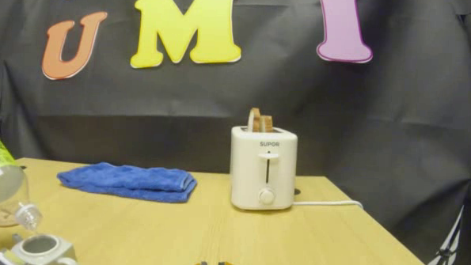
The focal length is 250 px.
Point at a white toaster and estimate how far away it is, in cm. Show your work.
Position in the image: (263, 168)
Edges: (229, 167), (294, 169)
Size in pixels = sqrt((294 - 229)**2 + (169 - 167)**2) = 65 px
Real size ~ 12.5 cm
Distance from the camera = focal length * real size / size in pixels = 250 * 12.5 / 65 = 48.1 cm
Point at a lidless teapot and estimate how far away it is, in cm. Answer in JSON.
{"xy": [44, 262], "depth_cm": 18.0}
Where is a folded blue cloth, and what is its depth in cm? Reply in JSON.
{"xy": [127, 181], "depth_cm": 57.1}
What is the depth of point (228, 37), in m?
0.65
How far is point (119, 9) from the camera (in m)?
0.72
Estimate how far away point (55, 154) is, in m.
0.83
